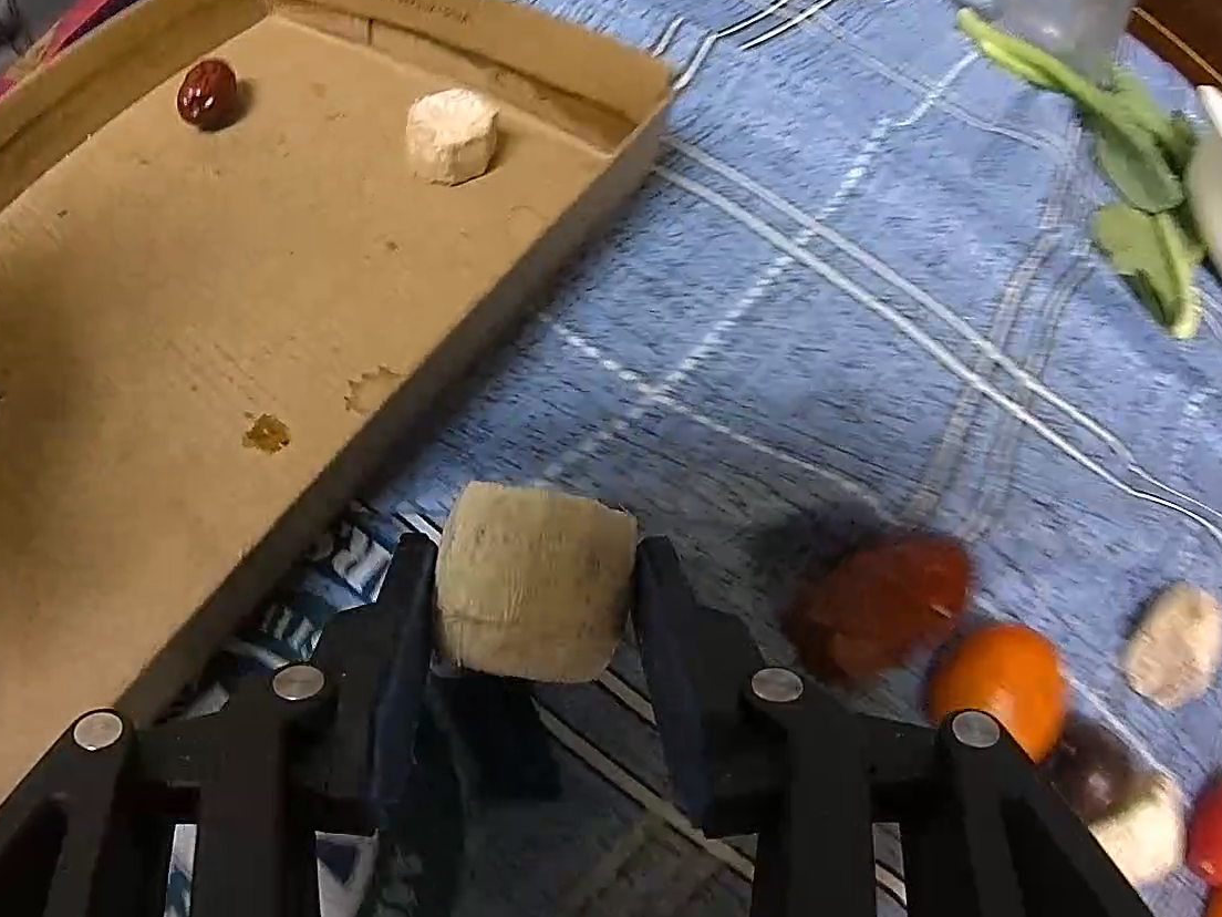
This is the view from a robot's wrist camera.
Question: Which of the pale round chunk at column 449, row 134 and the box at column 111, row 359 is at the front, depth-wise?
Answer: box

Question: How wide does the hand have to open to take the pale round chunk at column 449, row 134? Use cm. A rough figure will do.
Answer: 3

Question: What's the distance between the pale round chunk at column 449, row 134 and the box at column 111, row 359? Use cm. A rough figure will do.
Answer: 12

